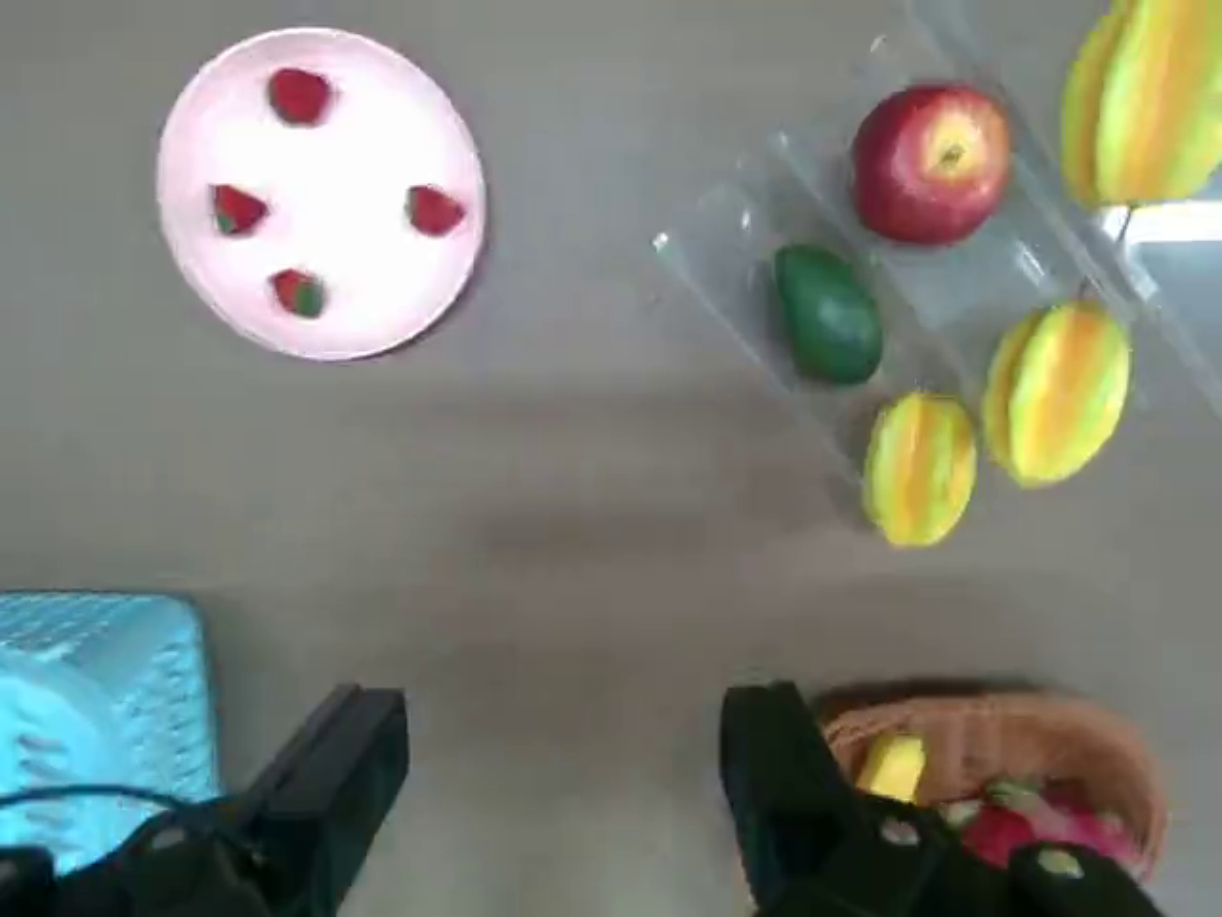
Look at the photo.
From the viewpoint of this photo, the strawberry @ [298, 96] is 45 cm away.
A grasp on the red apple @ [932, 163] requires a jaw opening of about 7 cm.
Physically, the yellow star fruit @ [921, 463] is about 10 cm in length.
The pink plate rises 2 cm from the table.
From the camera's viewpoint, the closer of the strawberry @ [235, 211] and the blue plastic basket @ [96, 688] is the blue plastic basket.
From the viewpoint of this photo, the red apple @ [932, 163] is 36 cm away.
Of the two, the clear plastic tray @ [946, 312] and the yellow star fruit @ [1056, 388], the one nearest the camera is the yellow star fruit.
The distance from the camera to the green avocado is 45 cm.
